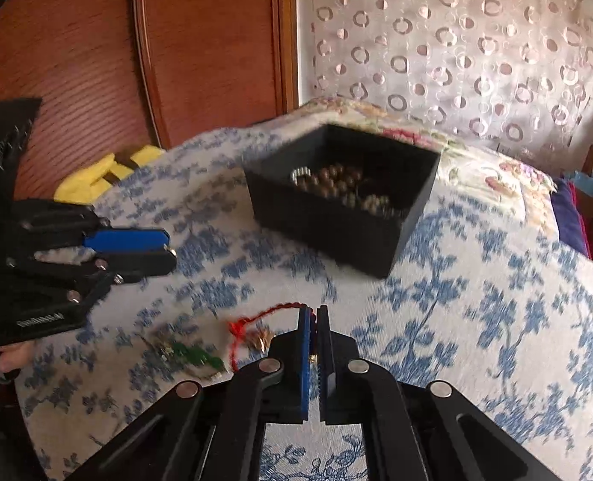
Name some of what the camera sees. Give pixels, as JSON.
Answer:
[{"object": "wooden headboard", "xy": [100, 67]}]

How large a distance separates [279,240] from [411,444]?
0.614ft

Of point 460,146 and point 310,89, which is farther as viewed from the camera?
point 310,89

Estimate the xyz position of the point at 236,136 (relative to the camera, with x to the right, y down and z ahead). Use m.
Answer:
(-0.099, -0.168, 0.399)

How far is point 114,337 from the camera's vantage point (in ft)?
0.520

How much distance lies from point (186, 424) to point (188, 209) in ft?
0.791

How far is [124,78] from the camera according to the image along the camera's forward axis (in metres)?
0.606

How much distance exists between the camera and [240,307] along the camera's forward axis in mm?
176

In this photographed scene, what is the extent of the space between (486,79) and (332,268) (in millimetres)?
1973

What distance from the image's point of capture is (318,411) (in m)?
0.122

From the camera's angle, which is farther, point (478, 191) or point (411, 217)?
point (478, 191)

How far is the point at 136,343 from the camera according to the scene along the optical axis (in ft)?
0.511

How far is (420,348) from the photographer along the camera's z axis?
0.467ft

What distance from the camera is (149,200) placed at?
28.7 centimetres

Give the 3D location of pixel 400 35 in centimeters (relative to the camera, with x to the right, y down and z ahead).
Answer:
(71.4, -149.2, 135.8)

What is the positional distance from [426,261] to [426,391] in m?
0.148

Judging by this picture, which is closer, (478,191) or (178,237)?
(178,237)

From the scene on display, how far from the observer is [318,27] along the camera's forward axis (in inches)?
64.23
